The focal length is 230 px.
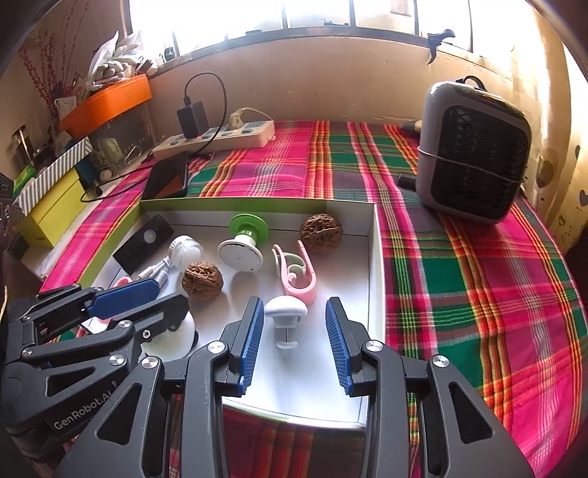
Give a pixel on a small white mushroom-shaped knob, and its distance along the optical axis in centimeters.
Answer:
(286, 312), 12.0 centimeters

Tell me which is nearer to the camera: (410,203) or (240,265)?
(240,265)

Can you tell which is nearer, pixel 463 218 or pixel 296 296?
pixel 296 296

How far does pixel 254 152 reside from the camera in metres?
0.33

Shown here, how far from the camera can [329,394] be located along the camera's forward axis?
10.7 centimetres

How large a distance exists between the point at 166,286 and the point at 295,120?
0.45m

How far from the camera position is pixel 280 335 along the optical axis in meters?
0.14

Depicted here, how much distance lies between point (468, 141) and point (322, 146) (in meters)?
0.23

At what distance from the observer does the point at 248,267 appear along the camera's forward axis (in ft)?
0.54

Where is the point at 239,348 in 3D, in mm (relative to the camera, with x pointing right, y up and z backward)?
(-20, -38, -77)

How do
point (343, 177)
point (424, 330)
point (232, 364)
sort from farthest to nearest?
1. point (343, 177)
2. point (424, 330)
3. point (232, 364)

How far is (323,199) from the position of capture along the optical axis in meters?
0.17

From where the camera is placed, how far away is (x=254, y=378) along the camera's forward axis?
0.386ft

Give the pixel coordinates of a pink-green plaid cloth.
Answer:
(459, 275)

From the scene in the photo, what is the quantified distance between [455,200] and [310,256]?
0.493ft

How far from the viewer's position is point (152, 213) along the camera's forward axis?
218 mm

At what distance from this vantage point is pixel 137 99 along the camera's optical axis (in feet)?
1.17

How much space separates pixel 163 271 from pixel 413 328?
19.9 centimetres

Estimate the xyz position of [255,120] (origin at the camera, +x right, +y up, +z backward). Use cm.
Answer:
(-8.0, 27.4, -43.0)
